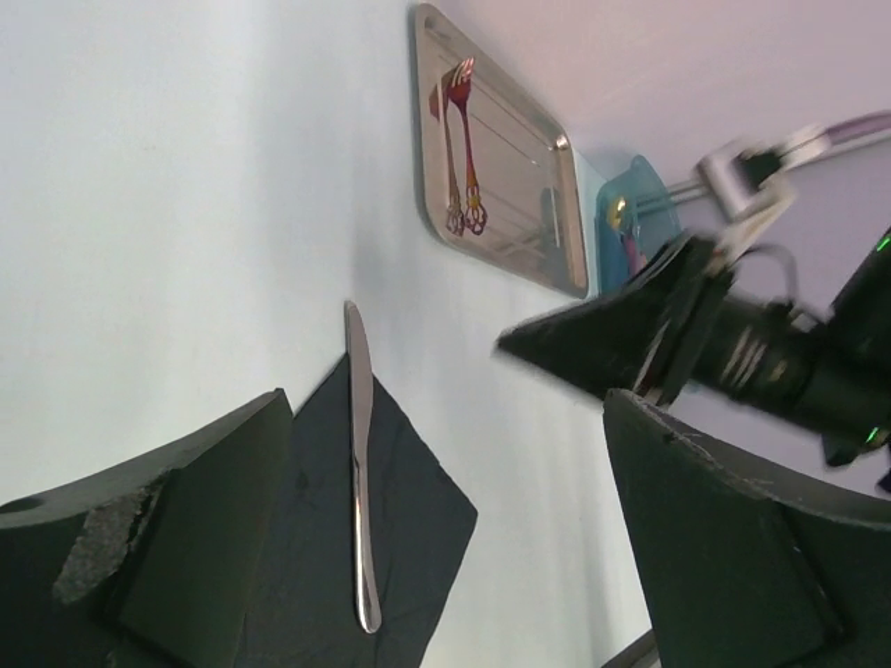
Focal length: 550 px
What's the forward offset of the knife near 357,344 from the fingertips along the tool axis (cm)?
16.8 centimetres.
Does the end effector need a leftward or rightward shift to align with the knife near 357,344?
Left.
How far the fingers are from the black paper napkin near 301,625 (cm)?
24.6 centimetres.
